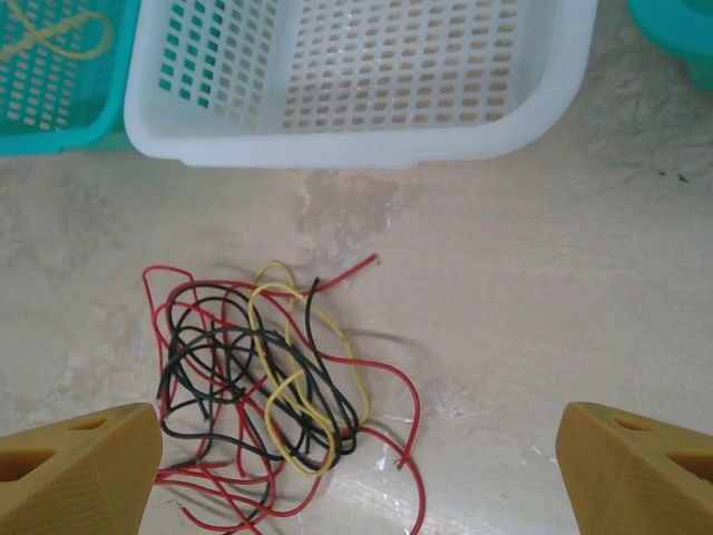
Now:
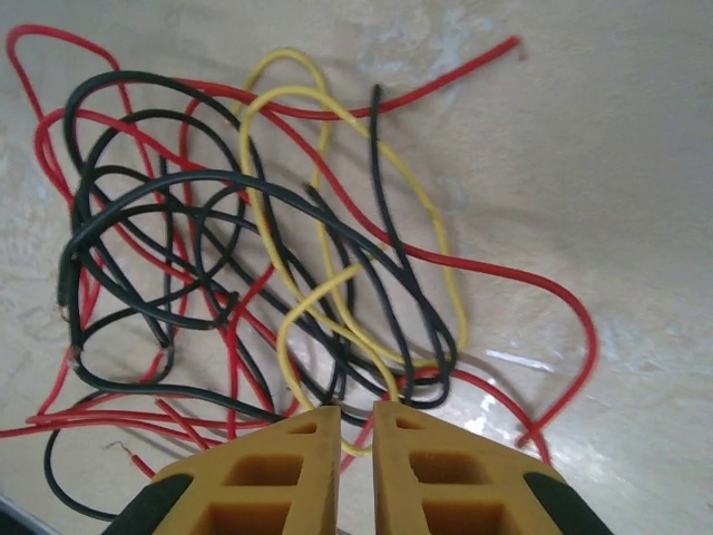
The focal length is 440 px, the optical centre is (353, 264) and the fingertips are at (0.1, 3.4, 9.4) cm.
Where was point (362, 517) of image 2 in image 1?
out of view
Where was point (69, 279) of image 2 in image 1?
[165, 380]
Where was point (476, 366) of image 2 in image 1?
[377, 425]
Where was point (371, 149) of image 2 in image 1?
[309, 310]
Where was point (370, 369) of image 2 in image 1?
[322, 433]
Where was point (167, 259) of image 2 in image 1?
[212, 374]
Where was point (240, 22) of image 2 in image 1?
[252, 249]
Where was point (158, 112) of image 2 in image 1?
[211, 298]
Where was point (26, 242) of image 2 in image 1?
[129, 374]
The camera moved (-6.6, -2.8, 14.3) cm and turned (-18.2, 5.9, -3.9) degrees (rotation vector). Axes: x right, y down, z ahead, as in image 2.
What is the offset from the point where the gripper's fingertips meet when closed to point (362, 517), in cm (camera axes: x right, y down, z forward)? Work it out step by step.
In image 1: out of view, so can't triangulate
Estimated depth: about 19.3 cm
Right of the camera = (x - centre x) * depth / focal length = (362 - 353) * 19.3 / 440 = 0.4 cm
Down from the camera = (y - centre y) * depth / focal length = (517 - 264) * 19.3 / 440 = 11.1 cm
Offset = (right, down, depth) - fingertips = (0.4, 11.1, 19.3) - (0.1, 3.4, 9.4) = (0.3, 7.7, 9.9) cm
Is that point where the fingertips would close? no
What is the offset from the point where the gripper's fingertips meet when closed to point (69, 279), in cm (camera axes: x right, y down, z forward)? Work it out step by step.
In image 1: (165, 380)
Lens distortion: small
Without the rotation = (165, 380) rotated by (18.2, -5.9, 3.9) degrees = (112, 225)
Shift in y = 225 - 279 = -54 px
Pixels from centre = 225 - 264 = -39 px
Depth = (focal length * move down - pixels from centre * move ahead) / shift = (440 * (-2.8) - (-39) * 14.3) / (-54) = (-1232 - (-557.7)) / (-54) = -674.3 / (-54) = 12.5 cm
Right of the camera = (x - centre x) * depth / focal length = (69 - 353) * 12.5 / 440 = -8.1 cm
Down from the camera = (y - centre y) * depth / focal length = (279 - 264) * 12.5 / 440 = 0.4 cm
Offset = (right, down, depth) - fingertips = (-8.1, 0.4, 12.5) - (0.1, 3.4, 9.4) = (-8.2, -3.0, 3.1) cm
Is that point where the fingertips would close? no
